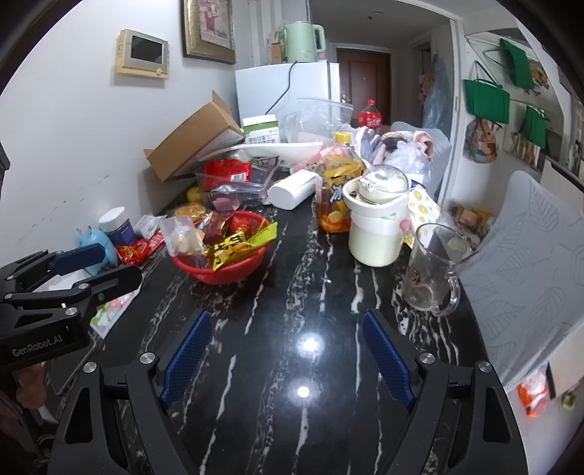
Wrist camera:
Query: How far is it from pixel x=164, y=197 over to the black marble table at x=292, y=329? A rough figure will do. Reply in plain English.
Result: The Euclidean distance from pixel x=164, y=197 to the black marble table at x=292, y=329 measures 62 centimeters.
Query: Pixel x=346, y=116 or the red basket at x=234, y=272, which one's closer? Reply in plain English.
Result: In the comparison between the red basket at x=234, y=272 and pixel x=346, y=116, the closer to the camera is the red basket at x=234, y=272.
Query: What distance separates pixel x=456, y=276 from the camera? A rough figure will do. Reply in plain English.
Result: From the lens, pixel x=456, y=276 is about 22 centimeters away.
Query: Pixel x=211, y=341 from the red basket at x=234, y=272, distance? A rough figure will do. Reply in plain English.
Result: The distance separating pixel x=211, y=341 and the red basket at x=234, y=272 is roughly 11 centimeters.
